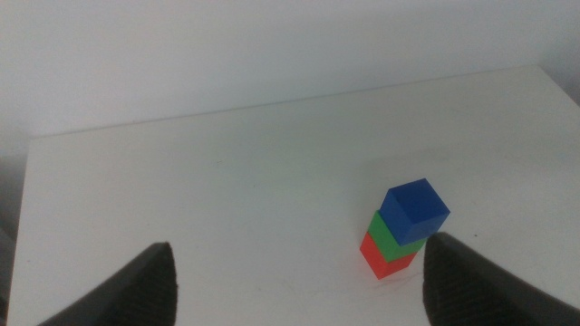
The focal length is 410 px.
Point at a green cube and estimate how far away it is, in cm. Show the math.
Position in the image: (393, 252)
Edges: (369, 228), (412, 253)
Size in pixels = sqrt((412 - 369)**2 + (253 - 228)**2) = 50 px
True size ~ 5.9 cm
Depth = focal length * true size / size in pixels = 410 * 5.9 / 50 = 48.4 cm
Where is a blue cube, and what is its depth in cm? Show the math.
Position in the image: (413, 209)
Edges: (388, 226), (437, 195)
Size in pixels = sqrt((437 - 388)**2 + (226 - 195)**2) = 58 px
True size ~ 6.4 cm
Depth = focal length * true size / size in pixels = 410 * 6.4 / 58 = 45.2 cm
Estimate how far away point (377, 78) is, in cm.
78.6
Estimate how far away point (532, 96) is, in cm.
83.3
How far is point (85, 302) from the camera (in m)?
0.087
